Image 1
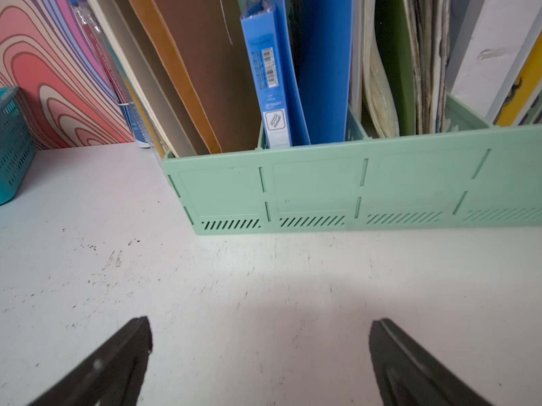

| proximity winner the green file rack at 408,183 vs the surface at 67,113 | The green file rack at 408,183. |
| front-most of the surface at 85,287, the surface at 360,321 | The surface at 360,321. |
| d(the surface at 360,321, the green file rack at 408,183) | 4.4in. |
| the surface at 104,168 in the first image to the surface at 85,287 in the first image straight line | 9.2in. |
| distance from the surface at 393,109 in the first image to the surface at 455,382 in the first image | 7.4in. |
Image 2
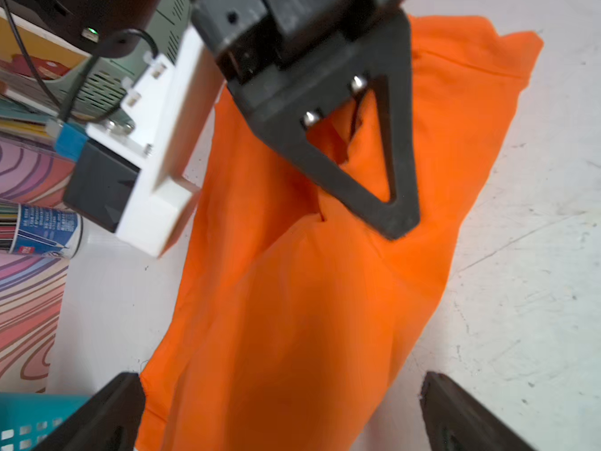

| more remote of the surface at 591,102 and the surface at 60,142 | The surface at 591,102. |
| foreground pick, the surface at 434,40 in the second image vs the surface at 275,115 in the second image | The surface at 275,115 in the second image. |
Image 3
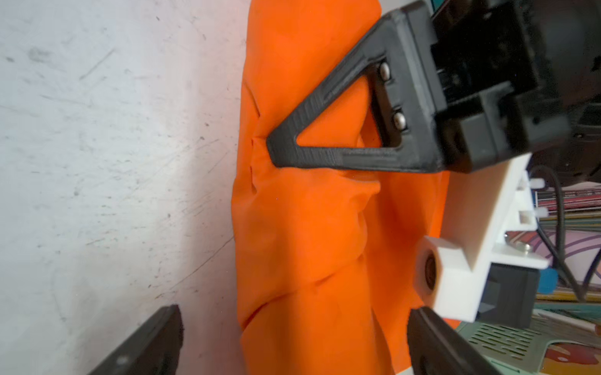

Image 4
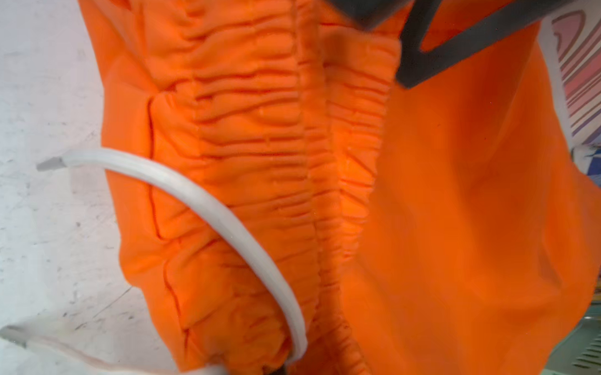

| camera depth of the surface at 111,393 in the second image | 3.2in. |
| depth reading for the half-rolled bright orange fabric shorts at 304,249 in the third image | 4.7in. |
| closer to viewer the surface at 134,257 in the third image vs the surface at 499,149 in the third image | The surface at 499,149 in the third image. |
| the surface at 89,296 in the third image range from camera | 4.5in. |
